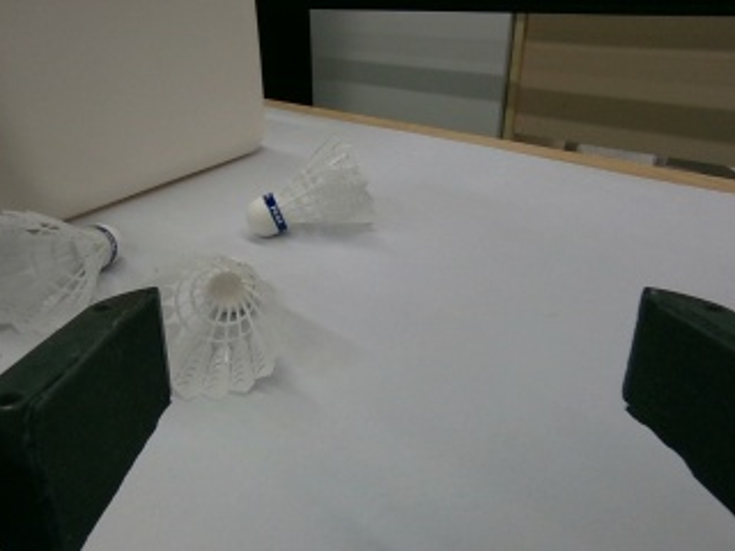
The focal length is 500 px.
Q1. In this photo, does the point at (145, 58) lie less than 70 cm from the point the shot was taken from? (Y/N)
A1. Y

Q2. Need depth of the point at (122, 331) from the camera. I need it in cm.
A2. Around 7.8 cm

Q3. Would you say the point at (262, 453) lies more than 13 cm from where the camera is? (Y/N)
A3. Y

